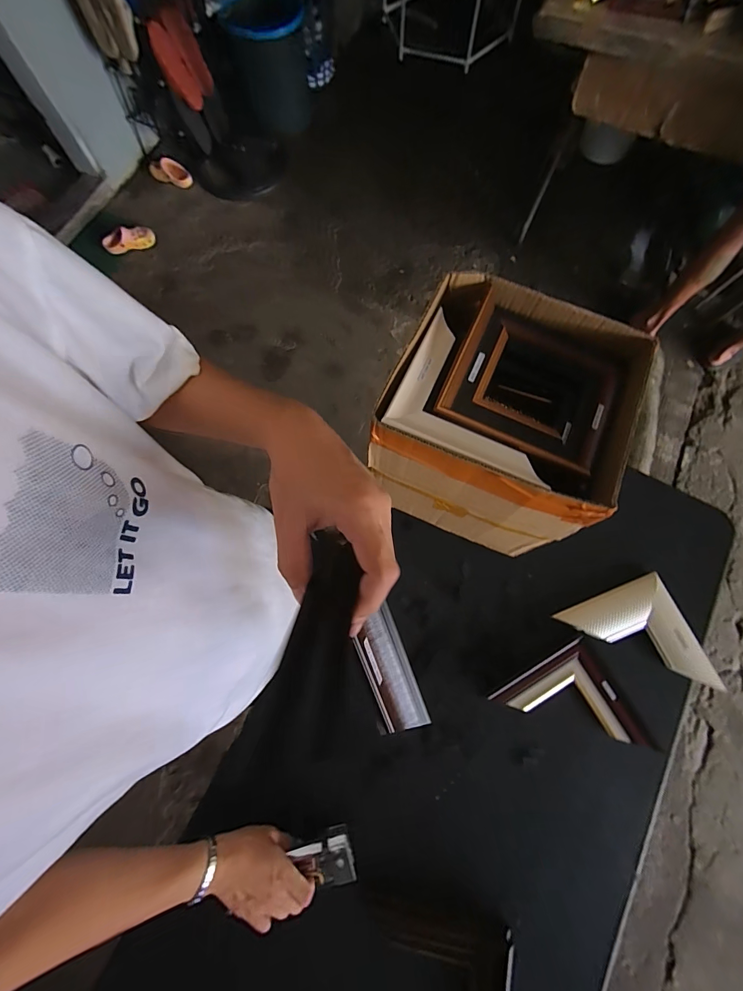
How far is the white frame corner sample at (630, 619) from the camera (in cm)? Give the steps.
Edges: (553, 616), (726, 691)
Actual span: about 31.1 cm
Span in pixels = sqrt((726 - 553)^2 + (691 - 616)^2) = 189 px
Focal length: about 380 px
Depth = focal length * actual span / span in pixels = 380 * 31.1 / 189 = 62.5 cm
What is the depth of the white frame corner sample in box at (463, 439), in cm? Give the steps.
Edges: (438, 310), (544, 489)
Actual span: about 24.8 cm
Span in pixels = sqrt((544 - 438)^2 + (489 - 310)^2) = 208 px
Depth = focal length * actual span / span in pixels = 380 * 24.8 / 208 = 45.3 cm
